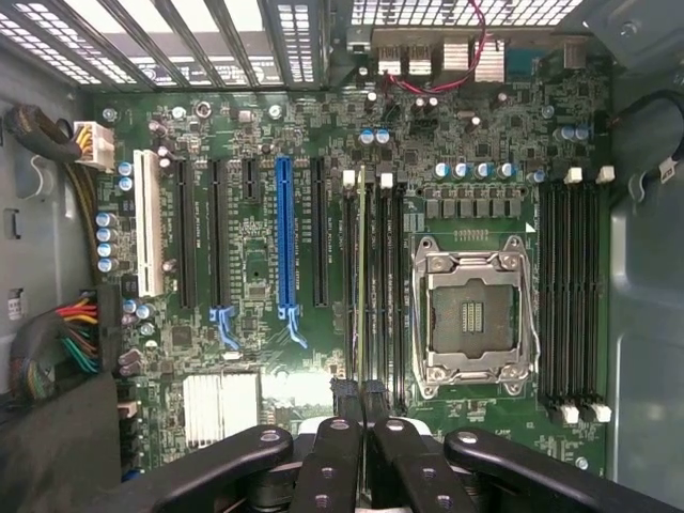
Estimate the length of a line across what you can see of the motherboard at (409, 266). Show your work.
Real span ≈ 31.4 cm
Endpoints: (100, 266), (606, 266)
Span in the image = 606 - 100 = 506 px
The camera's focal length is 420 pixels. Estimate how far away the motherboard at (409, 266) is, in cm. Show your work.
Depth = focal length × real span / span in the image = 420 × 31.4 / 506 = 26.1 cm
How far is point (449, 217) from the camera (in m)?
0.263
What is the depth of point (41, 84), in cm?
21.7
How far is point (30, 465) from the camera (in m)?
0.171
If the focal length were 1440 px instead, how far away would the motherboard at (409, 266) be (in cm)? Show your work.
Depth = focal length × real span / span in the image = 1440 × 31.4 / 506 = 89.4 cm
